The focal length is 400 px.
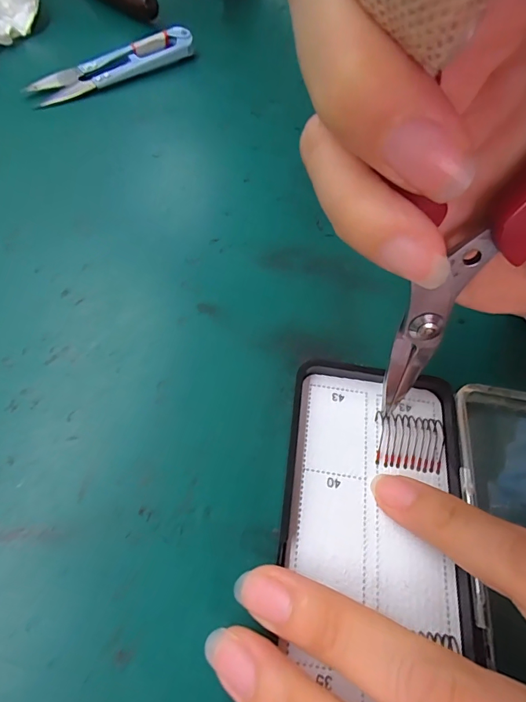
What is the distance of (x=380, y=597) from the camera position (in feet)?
0.370

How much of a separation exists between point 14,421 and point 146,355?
4.8 centimetres

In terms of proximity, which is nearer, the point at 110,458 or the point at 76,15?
the point at 110,458

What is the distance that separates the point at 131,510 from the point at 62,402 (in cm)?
4.5

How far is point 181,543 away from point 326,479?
0.048 m

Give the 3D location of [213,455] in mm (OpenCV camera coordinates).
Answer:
(-17, 35, 133)

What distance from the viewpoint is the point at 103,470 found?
0.127 metres

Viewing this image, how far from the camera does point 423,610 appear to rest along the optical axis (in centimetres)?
11.1

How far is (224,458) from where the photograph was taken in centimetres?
13.3

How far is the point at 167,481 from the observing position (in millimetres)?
127

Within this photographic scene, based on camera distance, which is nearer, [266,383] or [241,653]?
[241,653]

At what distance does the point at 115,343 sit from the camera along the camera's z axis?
0.150m

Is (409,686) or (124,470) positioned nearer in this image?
(409,686)

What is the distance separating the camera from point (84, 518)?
120 mm

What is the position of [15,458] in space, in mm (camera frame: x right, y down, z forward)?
(-78, 34, 126)

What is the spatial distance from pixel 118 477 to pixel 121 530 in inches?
0.62

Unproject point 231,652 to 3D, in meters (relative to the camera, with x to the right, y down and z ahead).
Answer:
(-0.008, 0.073, 0.096)

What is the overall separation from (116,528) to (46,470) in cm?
2.9

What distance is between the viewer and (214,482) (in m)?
0.129

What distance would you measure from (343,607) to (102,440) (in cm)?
8.7

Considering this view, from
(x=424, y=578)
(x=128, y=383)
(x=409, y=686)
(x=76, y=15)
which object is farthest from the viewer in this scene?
(x=76, y=15)

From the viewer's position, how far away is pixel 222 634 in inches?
3.91

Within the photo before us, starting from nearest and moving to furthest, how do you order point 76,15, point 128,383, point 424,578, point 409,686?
1. point 409,686
2. point 424,578
3. point 128,383
4. point 76,15
